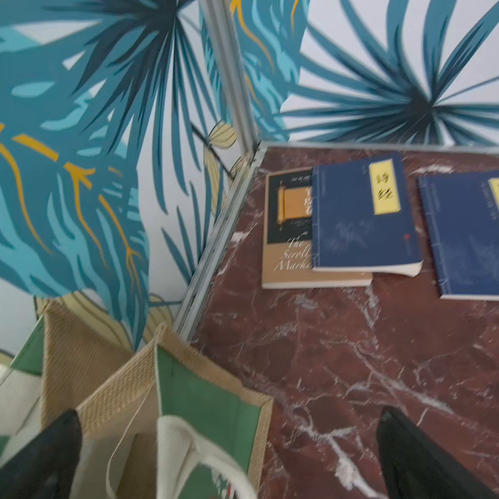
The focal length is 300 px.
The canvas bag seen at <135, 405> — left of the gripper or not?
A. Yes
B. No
A

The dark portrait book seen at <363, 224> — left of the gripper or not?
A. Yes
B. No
B

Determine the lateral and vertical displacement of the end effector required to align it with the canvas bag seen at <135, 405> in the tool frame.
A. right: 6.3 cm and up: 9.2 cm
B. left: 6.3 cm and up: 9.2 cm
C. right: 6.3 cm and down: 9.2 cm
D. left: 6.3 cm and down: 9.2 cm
D

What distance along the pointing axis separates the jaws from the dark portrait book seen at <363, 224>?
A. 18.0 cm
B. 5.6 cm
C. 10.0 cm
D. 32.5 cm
D

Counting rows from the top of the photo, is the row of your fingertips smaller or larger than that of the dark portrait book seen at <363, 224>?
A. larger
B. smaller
A

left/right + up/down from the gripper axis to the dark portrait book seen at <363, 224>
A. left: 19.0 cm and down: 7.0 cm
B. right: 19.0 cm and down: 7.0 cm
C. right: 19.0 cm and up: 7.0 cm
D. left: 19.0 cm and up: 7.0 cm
B

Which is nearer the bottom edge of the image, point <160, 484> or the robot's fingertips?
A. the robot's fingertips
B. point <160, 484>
B

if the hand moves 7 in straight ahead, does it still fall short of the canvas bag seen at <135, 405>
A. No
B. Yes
A

